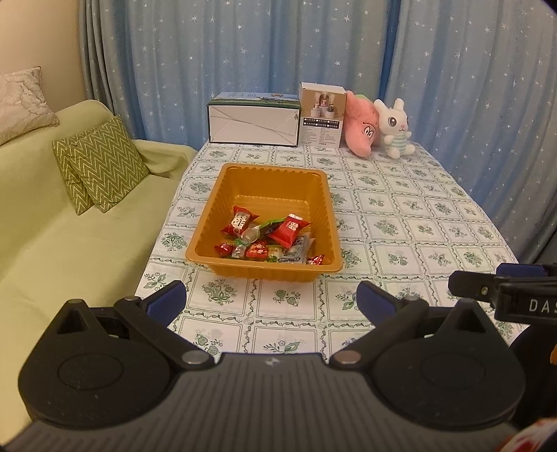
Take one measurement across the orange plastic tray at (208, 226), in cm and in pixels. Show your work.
True size ≈ 21.6 cm
Edges: (200, 217), (336, 228)
Size in the image = √((336 − 200)² + (228 − 217)²) = 136 px
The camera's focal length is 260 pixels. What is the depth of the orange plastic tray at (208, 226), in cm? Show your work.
Distance = focal length × true size ÷ size in the image = 260 × 21.6 ÷ 136 = 41.3 cm
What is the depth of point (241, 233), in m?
0.45
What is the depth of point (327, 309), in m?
0.36
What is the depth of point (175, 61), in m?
1.03
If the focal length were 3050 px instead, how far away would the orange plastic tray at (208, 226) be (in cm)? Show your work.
Distance = focal length × true size ÷ size in the image = 3050 × 21.6 ÷ 136 = 484.4 cm
